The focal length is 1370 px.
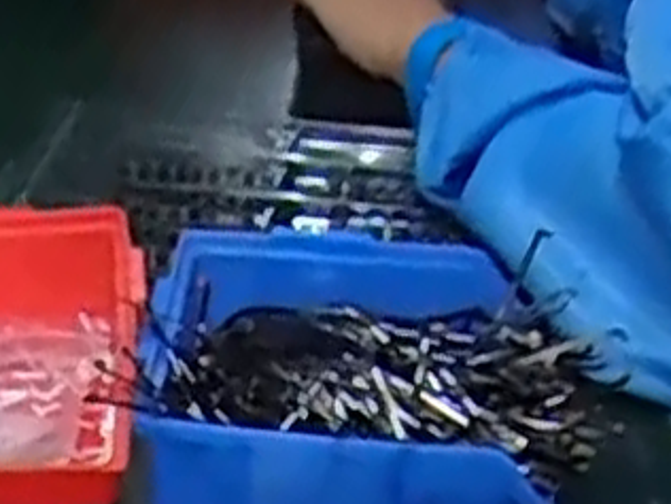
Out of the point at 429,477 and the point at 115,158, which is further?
the point at 115,158

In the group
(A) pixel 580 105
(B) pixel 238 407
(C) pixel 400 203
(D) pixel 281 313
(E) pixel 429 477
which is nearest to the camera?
(E) pixel 429 477

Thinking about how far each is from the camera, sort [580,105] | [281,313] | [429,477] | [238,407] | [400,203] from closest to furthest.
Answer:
1. [429,477]
2. [238,407]
3. [281,313]
4. [580,105]
5. [400,203]

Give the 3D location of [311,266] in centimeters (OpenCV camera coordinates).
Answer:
(-0.9, 0.6, 52.3)

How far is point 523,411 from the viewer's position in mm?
466

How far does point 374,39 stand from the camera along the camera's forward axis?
2.370 ft

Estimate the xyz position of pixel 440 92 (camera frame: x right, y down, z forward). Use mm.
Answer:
(49, -75, 657)

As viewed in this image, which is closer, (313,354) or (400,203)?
(313,354)

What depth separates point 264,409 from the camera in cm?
46.9

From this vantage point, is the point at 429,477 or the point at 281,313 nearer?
the point at 429,477

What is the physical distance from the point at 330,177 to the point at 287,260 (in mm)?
199

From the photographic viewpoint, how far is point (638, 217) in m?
0.541

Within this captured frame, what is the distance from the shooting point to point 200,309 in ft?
1.698

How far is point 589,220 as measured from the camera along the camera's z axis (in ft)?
1.815

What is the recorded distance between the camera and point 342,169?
707mm

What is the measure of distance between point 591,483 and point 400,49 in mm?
328

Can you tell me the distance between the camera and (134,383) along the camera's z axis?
43.5 centimetres

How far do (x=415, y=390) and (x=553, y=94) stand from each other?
0.200 meters

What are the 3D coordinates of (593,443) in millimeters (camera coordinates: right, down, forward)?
(82, 61, 443)

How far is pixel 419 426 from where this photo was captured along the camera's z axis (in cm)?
45.3

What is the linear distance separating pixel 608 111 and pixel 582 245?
0.063 meters

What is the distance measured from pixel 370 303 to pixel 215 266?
0.200ft
